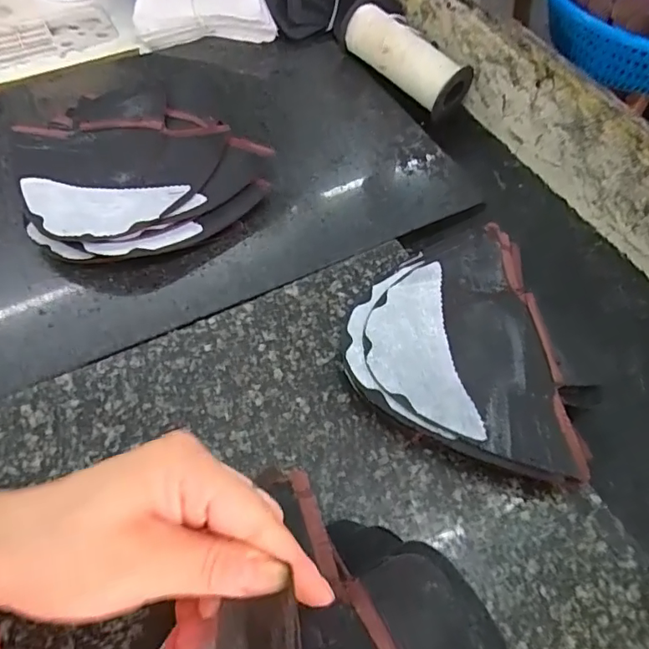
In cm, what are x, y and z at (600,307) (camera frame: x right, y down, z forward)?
(21.9, -1.4, 40.0)

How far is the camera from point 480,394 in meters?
0.325

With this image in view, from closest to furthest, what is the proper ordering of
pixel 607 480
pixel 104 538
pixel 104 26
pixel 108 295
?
pixel 104 538, pixel 607 480, pixel 108 295, pixel 104 26

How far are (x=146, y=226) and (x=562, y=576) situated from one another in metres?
0.369

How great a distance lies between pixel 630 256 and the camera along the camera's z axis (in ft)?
1.476

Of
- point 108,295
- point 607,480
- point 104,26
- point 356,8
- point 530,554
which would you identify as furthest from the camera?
point 104,26

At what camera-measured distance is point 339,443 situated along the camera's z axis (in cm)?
32.8

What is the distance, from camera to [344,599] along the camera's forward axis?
0.236 meters

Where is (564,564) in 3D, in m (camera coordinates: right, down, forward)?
(0.141, 0.142, 0.298)

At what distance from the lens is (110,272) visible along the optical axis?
15.71 inches

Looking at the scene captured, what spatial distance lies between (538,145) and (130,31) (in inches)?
19.62

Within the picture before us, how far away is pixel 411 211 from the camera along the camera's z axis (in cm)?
44.6

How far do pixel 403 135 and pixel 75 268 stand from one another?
0.329 metres

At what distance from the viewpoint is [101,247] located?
1.241ft

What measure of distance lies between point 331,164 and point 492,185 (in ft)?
0.510

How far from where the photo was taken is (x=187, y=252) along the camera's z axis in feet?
1.317

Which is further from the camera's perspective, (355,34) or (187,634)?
(355,34)

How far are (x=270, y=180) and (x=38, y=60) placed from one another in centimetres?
39.6

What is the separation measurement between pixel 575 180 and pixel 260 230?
0.972ft

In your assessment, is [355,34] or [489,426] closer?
[489,426]

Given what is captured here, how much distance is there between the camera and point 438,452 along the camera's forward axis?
0.330 meters

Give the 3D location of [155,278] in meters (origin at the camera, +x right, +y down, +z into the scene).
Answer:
(-0.134, -0.036, 0.394)

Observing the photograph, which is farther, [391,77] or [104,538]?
[391,77]
